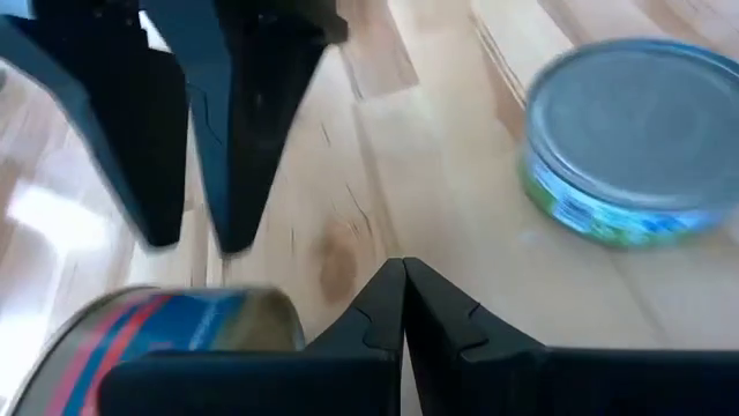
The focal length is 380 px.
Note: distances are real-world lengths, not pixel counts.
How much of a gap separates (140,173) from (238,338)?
7.0cm

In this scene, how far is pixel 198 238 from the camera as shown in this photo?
0.195 metres

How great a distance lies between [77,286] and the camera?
7.71 inches

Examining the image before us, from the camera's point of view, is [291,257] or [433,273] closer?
[433,273]

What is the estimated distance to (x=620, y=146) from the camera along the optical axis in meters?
0.135

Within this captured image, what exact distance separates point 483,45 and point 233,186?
7.30 inches

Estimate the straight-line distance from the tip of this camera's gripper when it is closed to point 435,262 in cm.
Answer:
5.5

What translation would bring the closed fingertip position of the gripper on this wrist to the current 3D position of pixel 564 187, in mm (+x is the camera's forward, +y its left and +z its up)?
(29, -61, 28)

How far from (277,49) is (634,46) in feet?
0.486

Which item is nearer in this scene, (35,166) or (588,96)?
(588,96)

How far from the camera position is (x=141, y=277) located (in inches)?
7.48

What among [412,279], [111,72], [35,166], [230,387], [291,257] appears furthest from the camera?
[35,166]

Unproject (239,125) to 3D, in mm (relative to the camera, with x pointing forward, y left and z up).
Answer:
(98, 35, 23)

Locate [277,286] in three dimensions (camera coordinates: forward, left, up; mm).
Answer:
(172, 43, -34)

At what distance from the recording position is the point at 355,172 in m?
0.196

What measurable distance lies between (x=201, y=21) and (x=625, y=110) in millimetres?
148

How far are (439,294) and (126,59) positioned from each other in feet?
0.405

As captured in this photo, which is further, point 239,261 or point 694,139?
point 239,261

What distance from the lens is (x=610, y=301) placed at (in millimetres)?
139

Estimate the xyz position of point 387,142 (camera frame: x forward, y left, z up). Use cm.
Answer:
(20.1, -0.8, 3.7)

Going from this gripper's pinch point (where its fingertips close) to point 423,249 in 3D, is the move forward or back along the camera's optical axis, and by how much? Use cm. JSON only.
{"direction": "forward", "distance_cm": 5.7}

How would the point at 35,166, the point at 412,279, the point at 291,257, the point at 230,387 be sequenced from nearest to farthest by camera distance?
the point at 230,387 → the point at 412,279 → the point at 291,257 → the point at 35,166

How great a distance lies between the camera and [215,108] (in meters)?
0.094

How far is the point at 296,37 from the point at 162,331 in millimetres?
88

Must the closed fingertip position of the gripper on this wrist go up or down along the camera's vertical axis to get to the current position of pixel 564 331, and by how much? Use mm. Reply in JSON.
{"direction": "down", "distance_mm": 25}

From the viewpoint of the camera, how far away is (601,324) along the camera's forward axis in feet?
0.447

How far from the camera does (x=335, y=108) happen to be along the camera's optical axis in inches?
8.80
